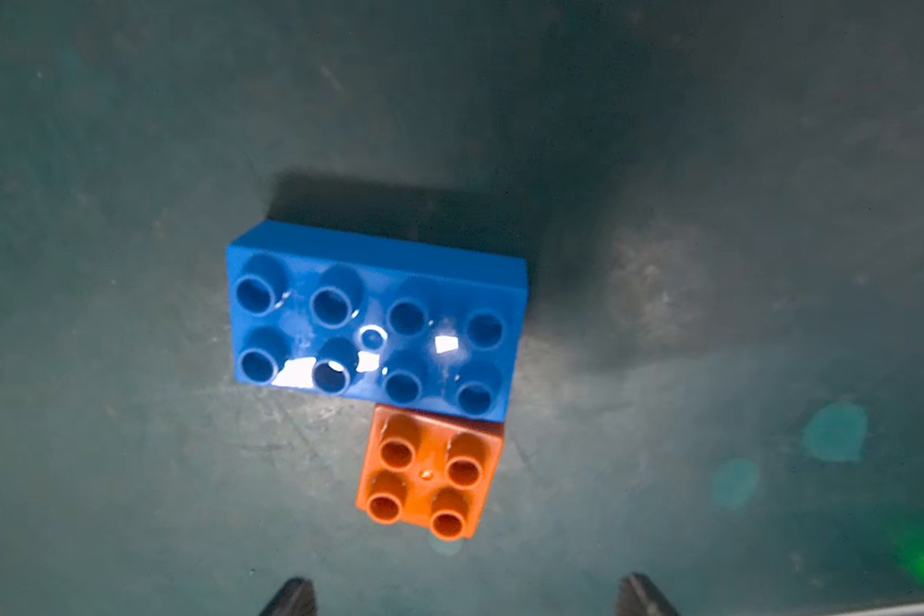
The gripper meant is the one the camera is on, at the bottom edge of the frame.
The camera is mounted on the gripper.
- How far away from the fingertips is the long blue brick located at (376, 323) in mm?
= 55
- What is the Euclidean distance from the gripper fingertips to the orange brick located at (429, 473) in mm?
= 37
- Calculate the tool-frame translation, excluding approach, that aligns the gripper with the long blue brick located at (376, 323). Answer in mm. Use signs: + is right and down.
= -17, -38
